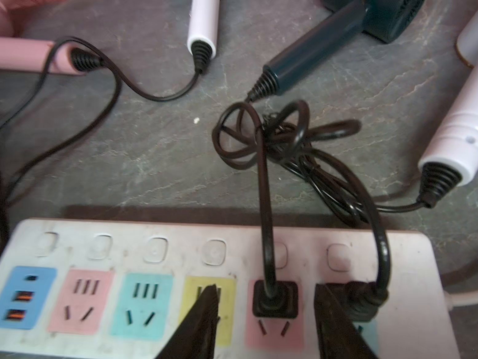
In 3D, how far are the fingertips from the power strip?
123mm

